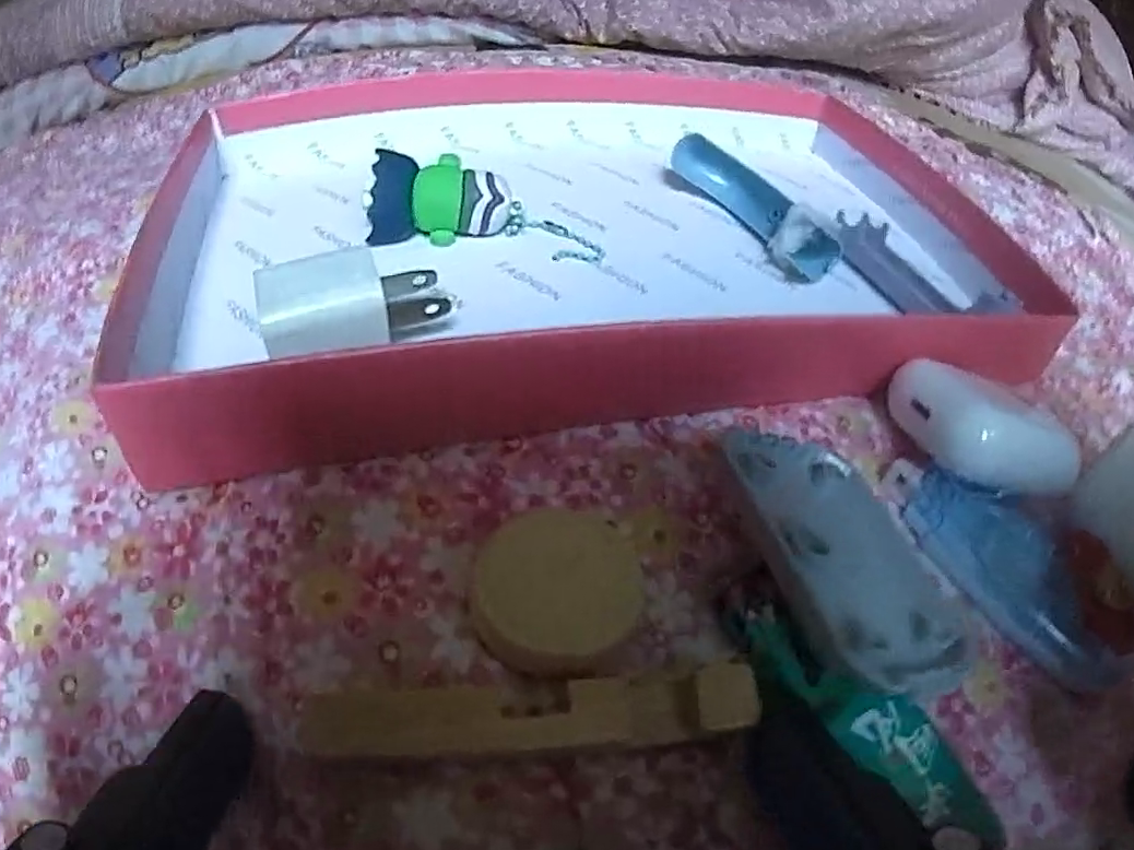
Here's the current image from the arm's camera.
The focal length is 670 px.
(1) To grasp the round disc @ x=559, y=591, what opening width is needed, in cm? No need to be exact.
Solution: Just about 3cm.
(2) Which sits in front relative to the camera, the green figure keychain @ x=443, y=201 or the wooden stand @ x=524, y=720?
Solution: Looks like the wooden stand.
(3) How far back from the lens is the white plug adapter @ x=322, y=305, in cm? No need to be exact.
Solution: It's about 14cm away.
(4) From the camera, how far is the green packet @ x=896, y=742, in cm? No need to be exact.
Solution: Maybe 10cm.
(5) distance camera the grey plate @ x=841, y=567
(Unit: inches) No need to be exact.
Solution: About 4in from the camera.
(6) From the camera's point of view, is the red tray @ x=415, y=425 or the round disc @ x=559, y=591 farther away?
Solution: The red tray, by depth.
